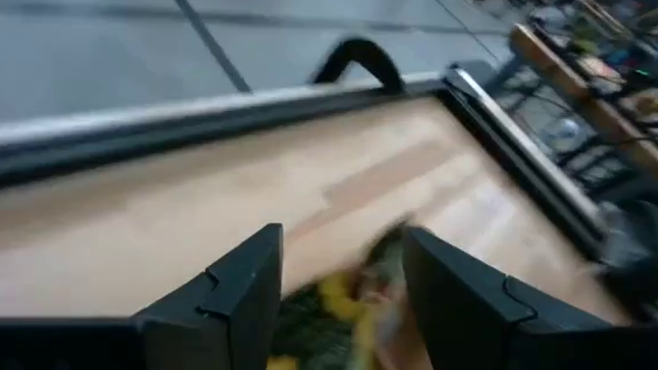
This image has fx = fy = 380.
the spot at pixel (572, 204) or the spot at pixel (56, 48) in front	spot at pixel (572, 204)
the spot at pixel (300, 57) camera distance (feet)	7
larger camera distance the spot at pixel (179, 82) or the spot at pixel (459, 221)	spot at pixel (179, 82)
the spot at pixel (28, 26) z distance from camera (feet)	4
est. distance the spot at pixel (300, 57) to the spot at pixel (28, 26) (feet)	4
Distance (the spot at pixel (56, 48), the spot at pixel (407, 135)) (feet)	5
